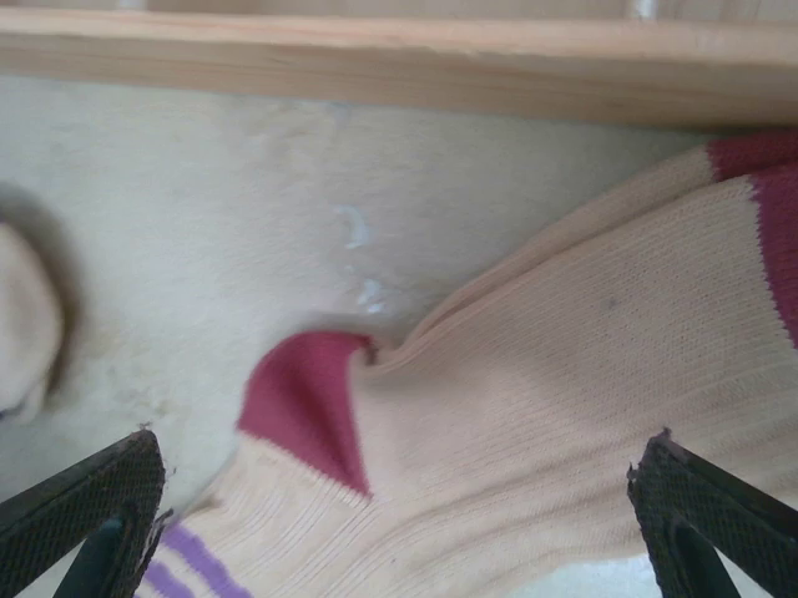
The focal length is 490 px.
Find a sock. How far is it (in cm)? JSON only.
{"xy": [31, 324], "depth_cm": 17.4}
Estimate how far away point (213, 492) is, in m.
0.18
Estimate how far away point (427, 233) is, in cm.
14.6
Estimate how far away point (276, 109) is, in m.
0.16
